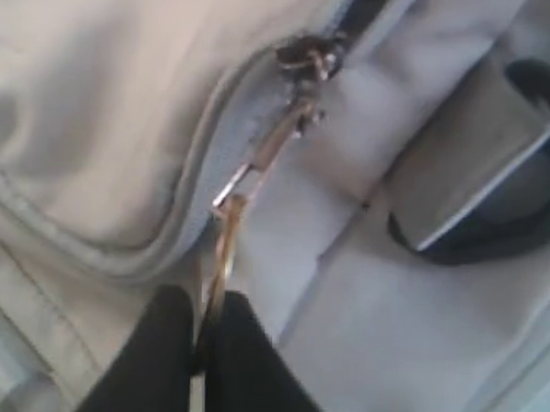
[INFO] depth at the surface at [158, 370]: 9.0 cm
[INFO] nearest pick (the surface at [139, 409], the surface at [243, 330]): the surface at [139, 409]
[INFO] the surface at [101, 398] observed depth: 8.3 cm
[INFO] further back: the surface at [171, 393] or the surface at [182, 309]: the surface at [182, 309]
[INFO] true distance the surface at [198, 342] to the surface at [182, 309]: 0.7 cm
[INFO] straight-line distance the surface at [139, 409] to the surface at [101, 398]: 0.5 cm
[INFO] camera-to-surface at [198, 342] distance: 10.2 cm
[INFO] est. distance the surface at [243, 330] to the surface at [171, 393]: 1.8 cm
